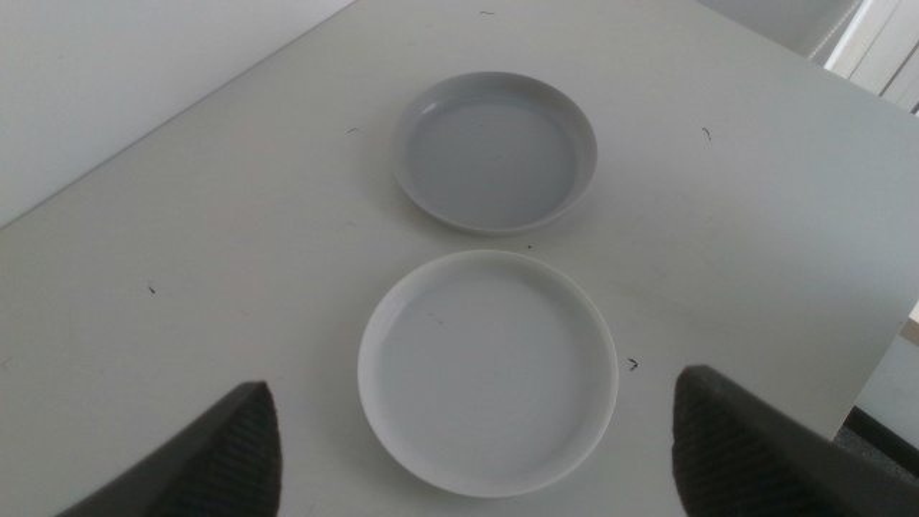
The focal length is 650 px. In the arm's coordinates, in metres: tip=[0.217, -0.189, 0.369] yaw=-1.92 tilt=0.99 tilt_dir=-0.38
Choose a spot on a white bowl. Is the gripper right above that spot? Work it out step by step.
White bowl: pixel (488, 368)
Spot straight below the gripper: below the picture
Error right in the picture ≈ 0.029 m
Error up in the picture ≈ 0.174 m
Picture right, in the arm's axes = (cos(yaw), sin(yaw)) = (cos(-1.92), sin(-1.92)) = (-0.342, -0.940)
Picture up, in the arm's axes = (-sin(yaw), cos(yaw)) = (0.940, -0.342)
Move = error right × picture right + error up × picture up = 0.029 × (-0.342, -0.940) + 0.174 × (0.940, -0.342) = (0.154, -0.087) m
New position = tip + move = (0.217, -0.189) + (0.154, -0.087) = (0.371, -0.276) m
Length of the move = √(0.154² + (-0.087)²) = 0.177 m
Lined up (within 0.02 m)? 0.177 ≥ 0.02, so no
